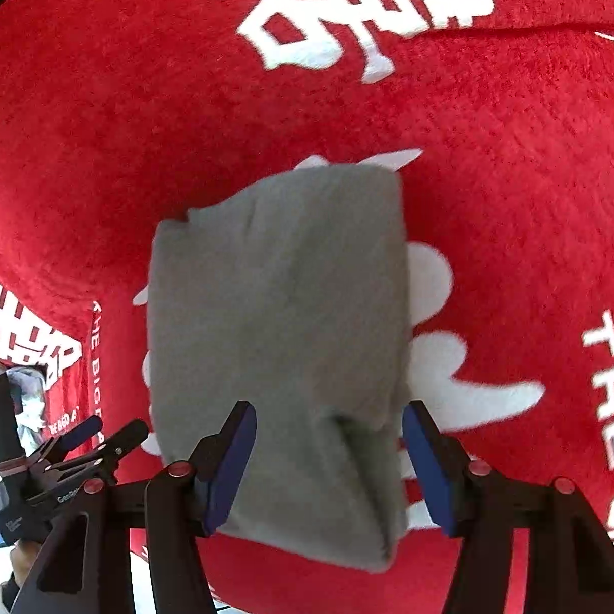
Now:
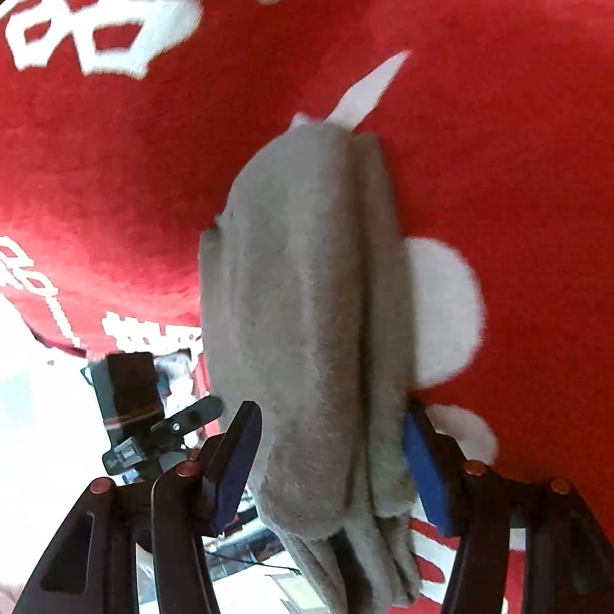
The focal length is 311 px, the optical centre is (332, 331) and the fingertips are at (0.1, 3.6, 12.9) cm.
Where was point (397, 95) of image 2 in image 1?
[412, 173]
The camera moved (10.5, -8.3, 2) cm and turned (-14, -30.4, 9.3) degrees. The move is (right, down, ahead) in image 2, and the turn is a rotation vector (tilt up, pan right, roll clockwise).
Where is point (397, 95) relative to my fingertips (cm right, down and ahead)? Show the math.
Same point in image 1: (412, 173)
Lens distortion: significant, but it mostly cancels in the depth
Without the rotation = (412, 173) rotated by (14, 30.4, -9.3) degrees = (634, -70)
Disparity in x = 634 − 397 = 237 px
Pixels from centre = 634 − 332 = 302 px
Depth = (focal length × move right − pixels from centre × move ahead) / disparity = (311 × 10.5 − 302 × 2) / 237 = (3265.5 − 604) / 237 = 2661.5 / 237 = 11.2 cm
Right of the camera ≈ 3.1 cm
Down from the camera ≈ -11.0 cm
From the fingertips = (right, down, depth) − fingertips = (3.1, -11.0, 11.2) − (0.1, 3.6, 12.9) = (3.0, -14.6, -1.7) cm
Would the fingertips close on that exact spot? no
